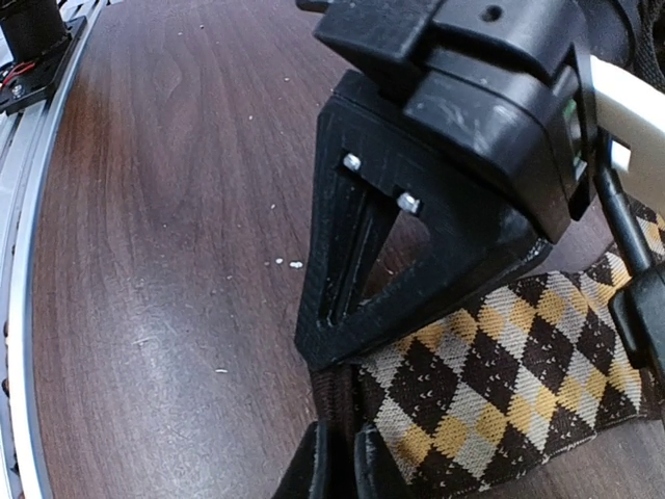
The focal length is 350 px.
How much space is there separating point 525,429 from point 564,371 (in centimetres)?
3.1

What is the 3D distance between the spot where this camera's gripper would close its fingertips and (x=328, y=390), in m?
0.021

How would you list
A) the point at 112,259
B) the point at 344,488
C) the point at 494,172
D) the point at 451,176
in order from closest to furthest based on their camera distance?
1. the point at 494,172
2. the point at 451,176
3. the point at 344,488
4. the point at 112,259

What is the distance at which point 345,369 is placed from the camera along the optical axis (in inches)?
4.49

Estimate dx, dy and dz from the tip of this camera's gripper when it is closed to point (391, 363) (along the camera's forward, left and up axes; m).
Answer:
(0.025, -0.017, 0.014)

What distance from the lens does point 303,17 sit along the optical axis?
11.33 inches

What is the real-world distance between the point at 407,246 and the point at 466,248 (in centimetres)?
8.6

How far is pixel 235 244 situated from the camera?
14.4 cm

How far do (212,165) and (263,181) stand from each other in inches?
1.18

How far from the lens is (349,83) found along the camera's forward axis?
3.37 inches

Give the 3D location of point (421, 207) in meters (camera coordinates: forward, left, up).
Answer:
(0.073, -0.018, 0.008)

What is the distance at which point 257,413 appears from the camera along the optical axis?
109 millimetres

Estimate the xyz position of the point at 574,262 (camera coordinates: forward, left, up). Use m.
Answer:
(0.155, -0.123, -0.008)

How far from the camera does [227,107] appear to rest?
19.7 centimetres

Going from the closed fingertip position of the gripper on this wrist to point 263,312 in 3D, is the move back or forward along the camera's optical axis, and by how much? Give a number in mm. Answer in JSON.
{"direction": "forward", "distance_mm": 37}

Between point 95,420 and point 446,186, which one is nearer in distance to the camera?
point 446,186

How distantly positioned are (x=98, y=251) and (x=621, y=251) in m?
0.189

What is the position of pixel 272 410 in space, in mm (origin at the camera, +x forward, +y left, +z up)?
(110, 22, -55)

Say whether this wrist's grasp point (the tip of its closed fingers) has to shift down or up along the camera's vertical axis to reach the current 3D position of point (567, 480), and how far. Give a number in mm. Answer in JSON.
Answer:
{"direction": "down", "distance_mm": 37}

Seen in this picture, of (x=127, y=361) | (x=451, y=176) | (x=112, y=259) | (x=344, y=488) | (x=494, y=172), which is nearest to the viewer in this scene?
(x=494, y=172)

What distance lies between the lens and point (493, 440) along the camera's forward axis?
102 millimetres

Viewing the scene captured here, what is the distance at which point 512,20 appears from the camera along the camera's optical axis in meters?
0.036

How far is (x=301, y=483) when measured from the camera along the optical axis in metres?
0.062

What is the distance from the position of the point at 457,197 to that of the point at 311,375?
0.266ft

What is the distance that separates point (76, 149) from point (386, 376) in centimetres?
21.5

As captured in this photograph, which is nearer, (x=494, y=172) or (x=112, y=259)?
(x=494, y=172)
